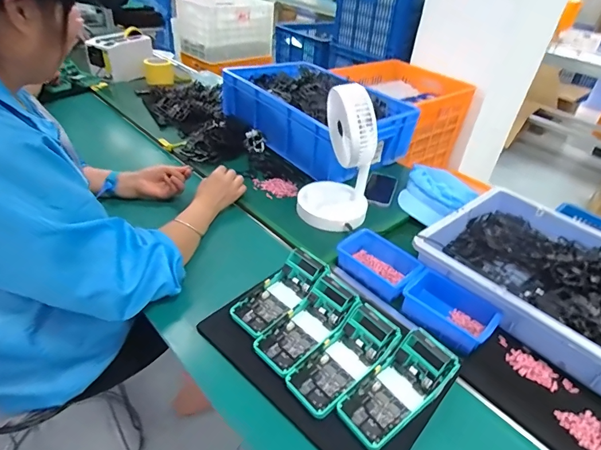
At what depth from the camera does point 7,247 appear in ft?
1.719

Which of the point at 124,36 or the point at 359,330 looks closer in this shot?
the point at 359,330

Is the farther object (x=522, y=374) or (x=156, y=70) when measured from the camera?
(x=156, y=70)

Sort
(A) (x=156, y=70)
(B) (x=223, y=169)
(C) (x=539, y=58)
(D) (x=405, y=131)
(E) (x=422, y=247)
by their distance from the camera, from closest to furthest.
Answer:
(E) (x=422, y=247)
(B) (x=223, y=169)
(D) (x=405, y=131)
(A) (x=156, y=70)
(C) (x=539, y=58)

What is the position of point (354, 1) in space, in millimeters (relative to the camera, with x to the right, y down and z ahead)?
(266, -1112, 1933)

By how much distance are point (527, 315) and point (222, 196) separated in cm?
62.8

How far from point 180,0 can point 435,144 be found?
1930mm

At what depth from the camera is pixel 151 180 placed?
0.876 meters

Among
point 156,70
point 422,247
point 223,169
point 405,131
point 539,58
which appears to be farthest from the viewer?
point 539,58

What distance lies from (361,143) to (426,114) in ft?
3.047

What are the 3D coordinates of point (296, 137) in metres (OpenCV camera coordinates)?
(-0.010, -0.227, 1.012)

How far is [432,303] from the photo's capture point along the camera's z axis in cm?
73.8

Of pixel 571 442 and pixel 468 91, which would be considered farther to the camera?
pixel 468 91

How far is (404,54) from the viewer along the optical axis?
1874 mm

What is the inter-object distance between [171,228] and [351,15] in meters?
1.710

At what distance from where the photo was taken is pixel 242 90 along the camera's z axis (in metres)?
1.146

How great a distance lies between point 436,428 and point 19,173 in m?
0.841

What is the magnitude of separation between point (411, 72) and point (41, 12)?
5.424 ft

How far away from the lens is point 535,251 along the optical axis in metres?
0.807

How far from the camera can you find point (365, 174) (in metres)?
0.883

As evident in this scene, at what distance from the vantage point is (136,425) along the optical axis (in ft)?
3.846

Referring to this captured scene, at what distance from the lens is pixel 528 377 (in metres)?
0.611

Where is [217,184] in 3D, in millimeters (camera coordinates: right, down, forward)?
(-183, -89, 860)
